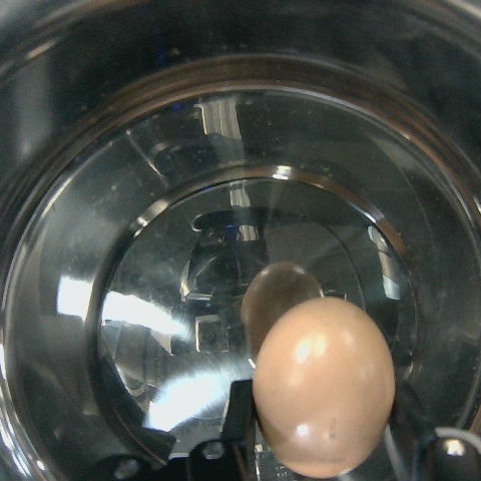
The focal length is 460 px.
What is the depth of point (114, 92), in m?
0.149
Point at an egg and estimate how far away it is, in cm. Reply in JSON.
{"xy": [324, 376], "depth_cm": 12.6}
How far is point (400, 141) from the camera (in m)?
0.170
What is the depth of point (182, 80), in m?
0.150
